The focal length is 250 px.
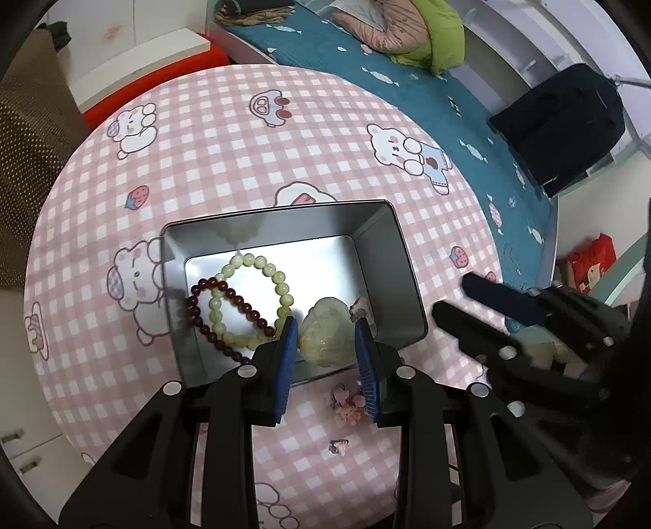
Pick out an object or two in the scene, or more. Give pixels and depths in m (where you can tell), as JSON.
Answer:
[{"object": "small pink flowery trinket", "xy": [348, 403], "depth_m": 0.178}, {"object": "bed", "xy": [444, 94], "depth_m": 0.955}, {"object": "dark red bead bracelet", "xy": [195, 313]}, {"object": "metal tin", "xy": [379, 248], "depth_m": 0.182}, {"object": "pale green bead bracelet", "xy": [281, 285]}, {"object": "pale yellowish-green carved pendant", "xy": [326, 330], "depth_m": 0.124}]

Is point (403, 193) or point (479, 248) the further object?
point (479, 248)

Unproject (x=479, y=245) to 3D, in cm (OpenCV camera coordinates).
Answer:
(19.7, -2.1, 27.9)

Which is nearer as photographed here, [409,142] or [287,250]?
[287,250]

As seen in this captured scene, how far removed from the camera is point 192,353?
5.13 inches

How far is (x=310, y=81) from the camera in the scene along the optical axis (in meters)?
0.27

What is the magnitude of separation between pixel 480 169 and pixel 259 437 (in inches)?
42.59

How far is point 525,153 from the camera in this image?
0.94 m

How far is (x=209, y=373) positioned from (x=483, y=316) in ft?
0.94

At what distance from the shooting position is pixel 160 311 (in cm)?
15.3

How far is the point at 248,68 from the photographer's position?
241 mm

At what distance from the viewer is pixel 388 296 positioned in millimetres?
179

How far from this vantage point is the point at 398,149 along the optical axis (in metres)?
0.28

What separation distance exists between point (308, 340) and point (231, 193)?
0.462 feet

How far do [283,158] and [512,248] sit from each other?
91.0 centimetres

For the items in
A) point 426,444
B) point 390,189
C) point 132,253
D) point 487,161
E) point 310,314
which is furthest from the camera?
point 487,161

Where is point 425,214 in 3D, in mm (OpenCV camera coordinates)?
(109, -52, 259)

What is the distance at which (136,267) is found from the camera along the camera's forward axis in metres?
0.15
